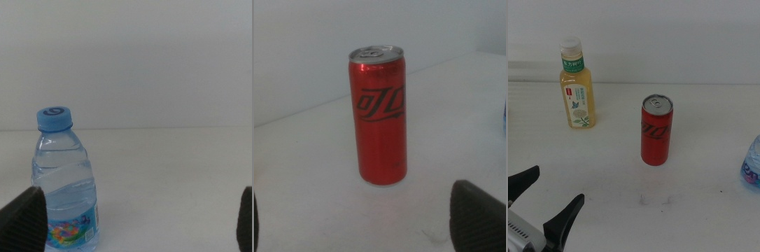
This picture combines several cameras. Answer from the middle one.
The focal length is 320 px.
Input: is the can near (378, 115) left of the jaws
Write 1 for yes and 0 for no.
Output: 0
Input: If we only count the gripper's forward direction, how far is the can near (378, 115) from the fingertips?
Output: About 19.0 cm, forward only.
